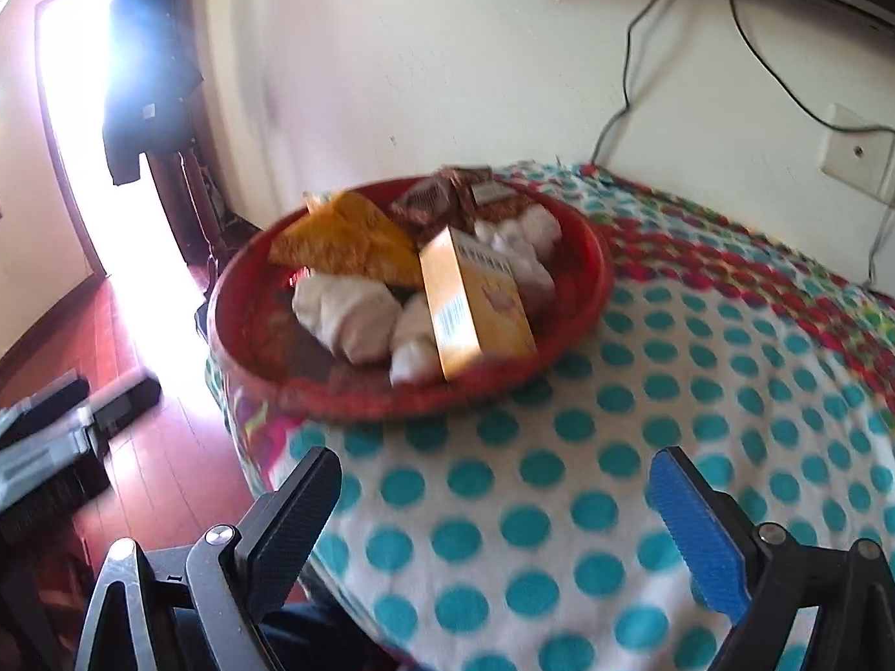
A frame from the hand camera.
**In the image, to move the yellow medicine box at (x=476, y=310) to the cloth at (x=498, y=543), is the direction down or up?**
down

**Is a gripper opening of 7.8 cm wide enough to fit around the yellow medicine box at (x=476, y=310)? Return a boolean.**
True

